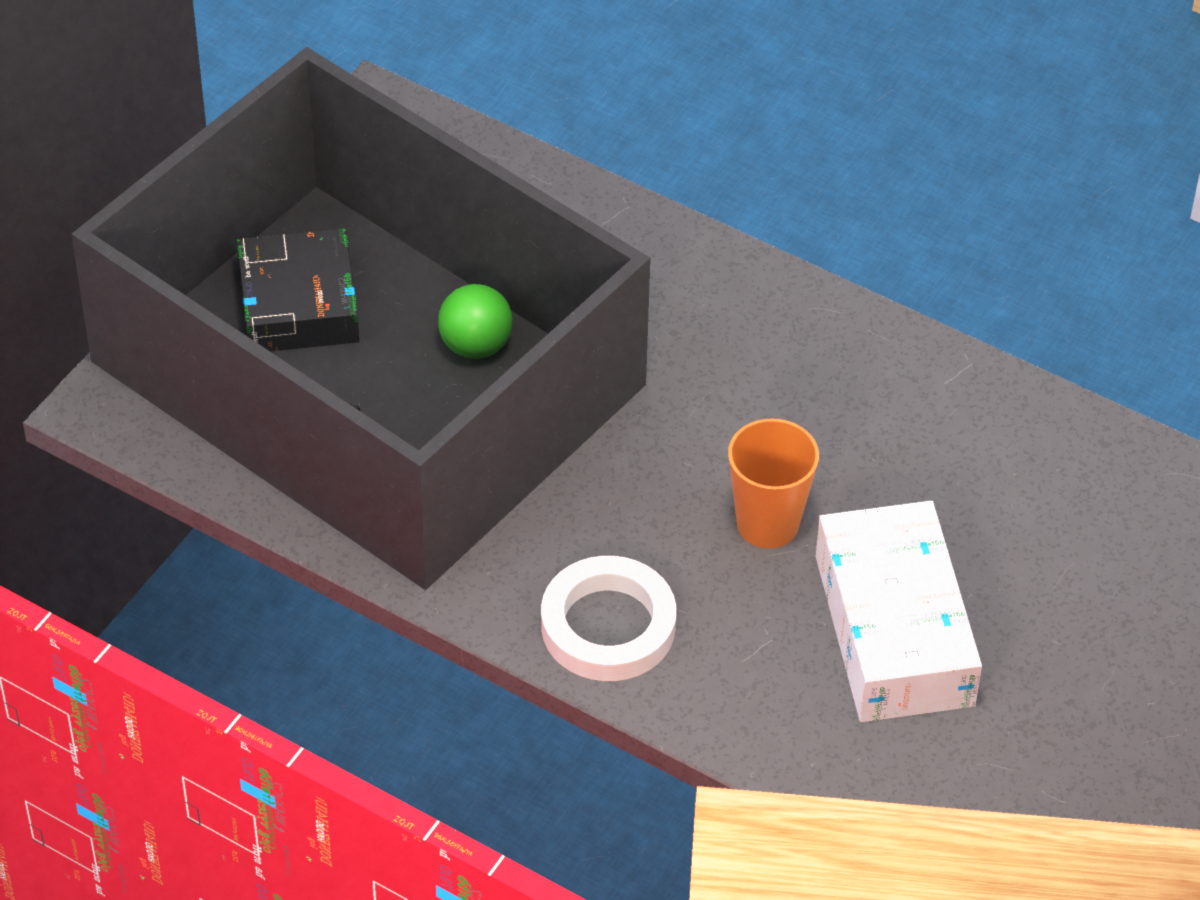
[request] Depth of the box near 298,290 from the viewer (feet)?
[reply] About 10 feet.
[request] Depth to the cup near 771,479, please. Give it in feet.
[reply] About 10 feet.
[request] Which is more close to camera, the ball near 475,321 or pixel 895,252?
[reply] The ball near 475,321.
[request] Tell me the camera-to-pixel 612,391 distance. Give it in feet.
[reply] About 10 feet.
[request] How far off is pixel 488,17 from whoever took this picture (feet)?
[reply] About 15 feet.
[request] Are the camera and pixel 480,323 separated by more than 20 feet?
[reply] No.
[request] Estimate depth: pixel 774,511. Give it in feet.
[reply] About 10 feet.
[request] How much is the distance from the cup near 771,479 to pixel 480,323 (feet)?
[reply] About 1 foot.
